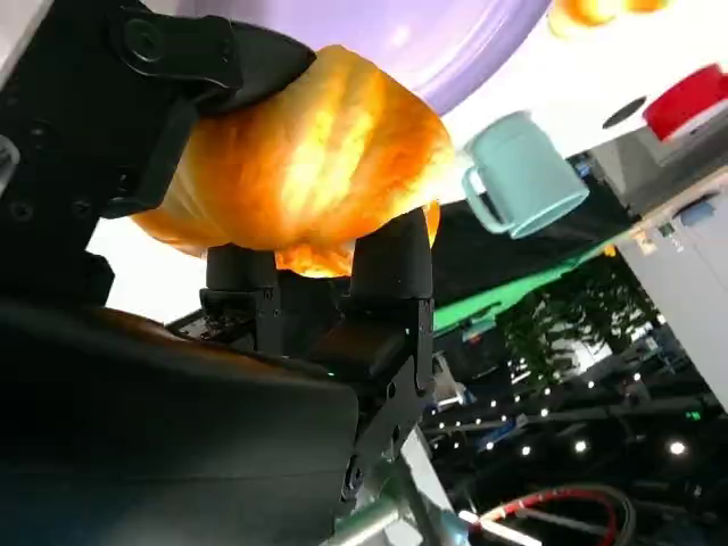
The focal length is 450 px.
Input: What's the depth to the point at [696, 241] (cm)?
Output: about 219.9 centimeters
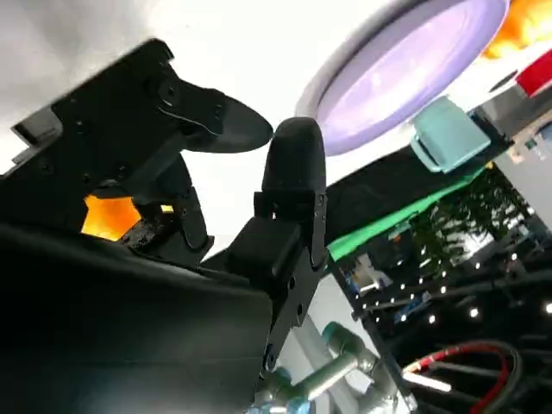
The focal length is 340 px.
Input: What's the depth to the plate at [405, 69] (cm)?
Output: about 33.5 centimeters
